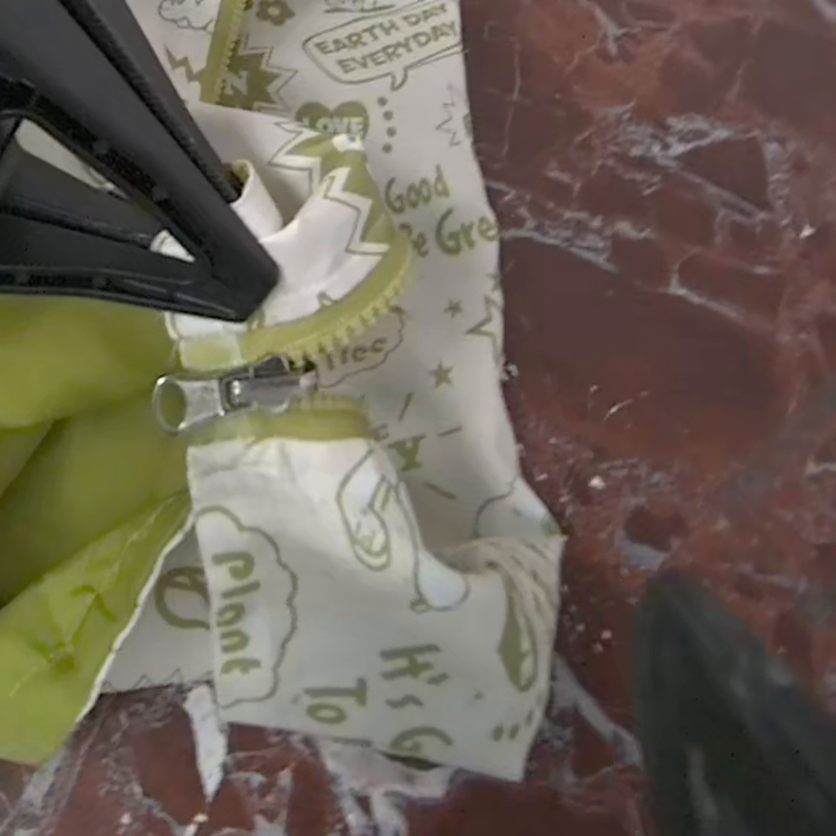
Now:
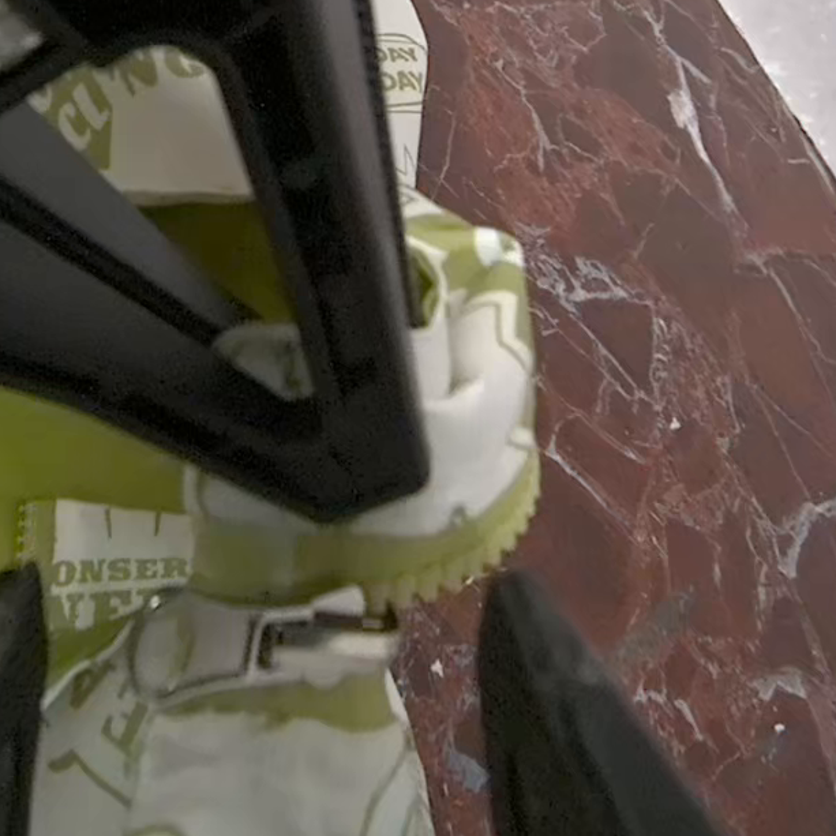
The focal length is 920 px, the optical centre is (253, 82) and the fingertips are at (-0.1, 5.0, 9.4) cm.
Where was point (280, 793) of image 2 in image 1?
[275, 478]
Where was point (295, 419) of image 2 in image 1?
[196, 269]
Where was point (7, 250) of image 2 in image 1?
[34, 231]
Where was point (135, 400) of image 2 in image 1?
[111, 282]
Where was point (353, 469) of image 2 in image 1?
[237, 281]
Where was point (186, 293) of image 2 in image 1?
[133, 226]
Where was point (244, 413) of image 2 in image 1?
[172, 274]
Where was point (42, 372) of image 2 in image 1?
[62, 281]
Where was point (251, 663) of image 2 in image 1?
[225, 407]
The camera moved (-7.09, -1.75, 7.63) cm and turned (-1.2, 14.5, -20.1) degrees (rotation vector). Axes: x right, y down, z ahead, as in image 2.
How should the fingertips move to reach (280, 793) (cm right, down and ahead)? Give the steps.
Match in image 1: (275, 478)
Lens distortion: small
Without the rotation = (275, 478) rotated by (1.2, -14.5, 20.1) degrees = (-98, 414)
Shift in y = 414 - 793 = -379 px
Pixels from centre = 414 - 82 = 332 px
Depth = (focal length × move down - pixels from centre × move ahead) / shift = (920 × (-1.75) - 332 × 7.63) / (-379) = (-1610 - 2533.16) / (-379) = -4143.16 / (-379) = 10.9 cm
Right of the camera ≈ 0.3 cm
Down from the camera ≈ 7.9 cm
From the fingertips = (right, down, depth) - fingertips = (0.3, 7.9, 10.9) - (-0.1, 5.0, 9.4) = (0.4, 2.9, 1.5) cm
Would closing now pinch that exact spot? no
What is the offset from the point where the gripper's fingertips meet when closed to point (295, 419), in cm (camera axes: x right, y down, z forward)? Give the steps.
Match in image 1: (196, 269)
Lens distortion: small
Without the rotation = (196, 269) rotated by (1.2, -14.5, 20.1) degrees = (-104, 185)
Shift in x = -104 - 295 = -399 px
Pixels from centre = -104 - 253 = -357 px
Depth = (focal length × move right - pixels from centre × move ahead) / shift = (920 × (-7.09) - (-357) × 7.63) / (-399) = (-6522.8 - (-2723.91)) / (-399) = -3798.89 / (-399) = 9.5 cm
Right of the camera ≈ 0.4 cm
Down from the camera ≈ 3.3 cm
From the fingertips = (right, down, depth) - fingertips = (0.4, 3.3, 9.5) - (-0.1, 5.0, 9.4) = (0.5, -1.7, 0.1) cm
Would closing now pinch that exact spot? maybe
